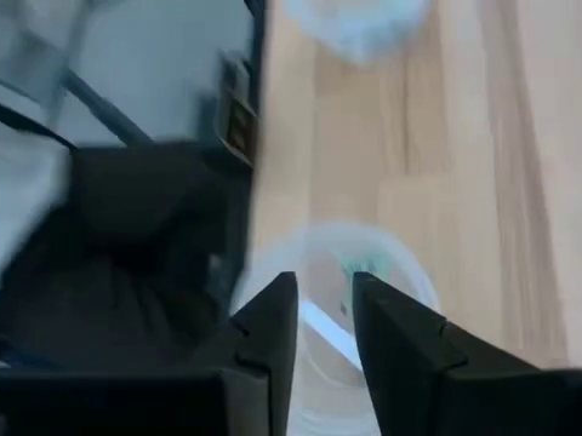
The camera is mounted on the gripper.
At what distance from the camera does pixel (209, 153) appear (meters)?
around 0.267 meters
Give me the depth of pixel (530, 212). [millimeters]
around 219 millimeters
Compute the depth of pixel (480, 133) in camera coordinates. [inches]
around 9.6 inches
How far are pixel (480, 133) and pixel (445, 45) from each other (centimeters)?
around 7.3 centimeters
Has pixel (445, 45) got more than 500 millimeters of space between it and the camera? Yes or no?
no
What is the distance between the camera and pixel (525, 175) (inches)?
around 8.9 inches
